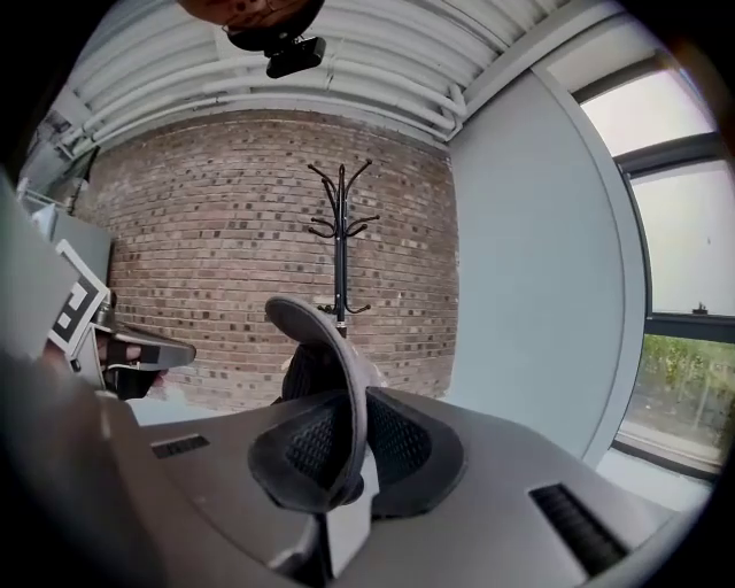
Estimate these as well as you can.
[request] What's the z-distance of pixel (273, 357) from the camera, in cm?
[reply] ~93.0 centimeters
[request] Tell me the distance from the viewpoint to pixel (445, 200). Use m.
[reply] ~1.299 meters
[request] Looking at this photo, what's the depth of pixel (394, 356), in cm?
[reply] ~116.1 centimeters
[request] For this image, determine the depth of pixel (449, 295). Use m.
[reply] ~1.305 meters
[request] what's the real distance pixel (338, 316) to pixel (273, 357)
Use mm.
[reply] ~536 millimeters
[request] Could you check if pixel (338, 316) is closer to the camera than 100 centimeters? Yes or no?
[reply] Yes
